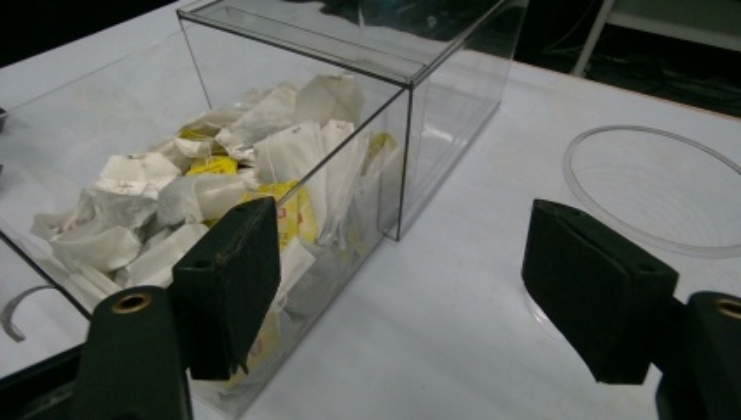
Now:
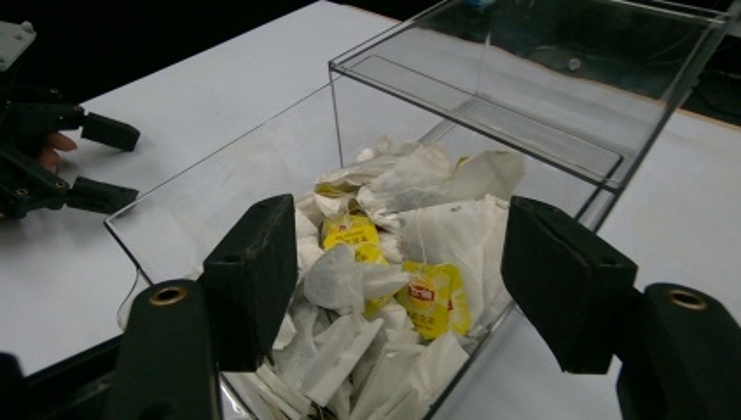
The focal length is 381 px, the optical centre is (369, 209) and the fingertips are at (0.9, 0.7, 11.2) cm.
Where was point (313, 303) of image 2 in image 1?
[163, 224]
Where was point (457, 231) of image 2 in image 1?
[300, 150]
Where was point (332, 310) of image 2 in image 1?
[178, 225]
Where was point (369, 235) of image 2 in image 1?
[227, 168]
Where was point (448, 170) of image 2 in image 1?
[295, 102]
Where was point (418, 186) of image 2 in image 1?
[273, 121]
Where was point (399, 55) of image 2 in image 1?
[256, 7]
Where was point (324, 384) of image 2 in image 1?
[156, 277]
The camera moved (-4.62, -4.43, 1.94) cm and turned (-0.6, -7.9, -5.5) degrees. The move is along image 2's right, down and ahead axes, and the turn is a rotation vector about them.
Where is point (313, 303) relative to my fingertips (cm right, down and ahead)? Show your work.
In image 1: (163, 224)
Lens distortion: small
Without the rotation = (163, 224) rotated by (0.6, 7.9, 5.5) degrees = (226, 203)
Shift in y = 203 - 303 = -100 px
Pixels from centre = 203 - 209 = -6 px
Depth = (focal length * move down - pixels from centre * move ahead) / shift = (381 * (-4.43) - (-6) * 1.94) / (-100) = (-1687.83 - (-11.64)) / (-100) = -1676.19 / (-100) = 16.8 cm
Right of the camera = (x - centre x) * depth / focal length = (313 - 369) * 16.8 / 381 = -2.5 cm
Down from the camera = (y - centre y) * depth / focal length = (303 - 209) * 16.8 / 381 = 4.1 cm
Offset = (right, down, depth) - fingertips = (-2.5, 4.1, 16.8) - (0.9, 0.7, 11.2) = (-3.4, 3.4, 5.6) cm
Between the fingers? no
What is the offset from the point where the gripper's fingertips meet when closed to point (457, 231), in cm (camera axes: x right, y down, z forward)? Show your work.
In image 1: (300, 150)
Lens distortion: small
Without the rotation = (300, 150) rotated by (0.6, 7.9, 5.5) degrees = (359, 143)
Shift in x = 359 - 457 = -98 px
Pixels from centre = 359 - 369 = -10 px
Depth = (focal length * move right - pixels from centre * move ahead) / shift = (381 * (-4.62) - (-10) * 1.94) / (-98) = (-1760.22 - (-19.4)) / (-98) = -1740.82 / (-98) = 17.8 cm
Right of the camera = (x - centre x) * depth / focal length = (457 - 369) * 17.8 / 381 = 4.1 cm
Down from the camera = (y - centre y) * depth / focal length = (231 - 209) * 17.8 / 381 = 1.0 cm
Offset = (right, down, depth) - fingertips = (4.1, 1.0, 17.8) - (0.9, 0.7, 11.2) = (3.2, 0.3, 6.6) cm
Between the fingers? no
